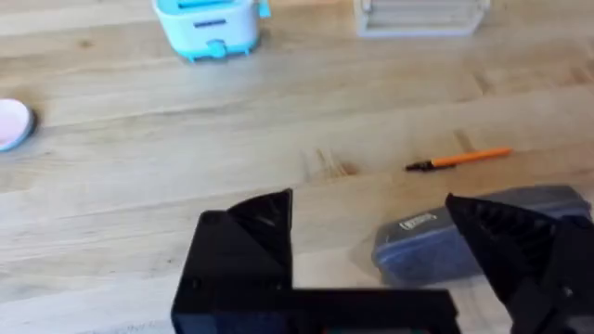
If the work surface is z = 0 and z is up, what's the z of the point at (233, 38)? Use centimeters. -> 3.5 centimeters
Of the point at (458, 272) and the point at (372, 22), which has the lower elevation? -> the point at (372, 22)
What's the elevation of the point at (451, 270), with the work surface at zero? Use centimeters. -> 5.9 centimeters
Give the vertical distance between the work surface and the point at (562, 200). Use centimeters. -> 6.0 centimeters
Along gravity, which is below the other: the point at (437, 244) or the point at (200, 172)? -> the point at (200, 172)
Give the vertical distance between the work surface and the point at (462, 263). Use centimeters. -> 6.7 centimeters
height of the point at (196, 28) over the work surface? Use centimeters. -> 6.3 centimeters
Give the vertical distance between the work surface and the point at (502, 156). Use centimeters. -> 0.0 centimeters
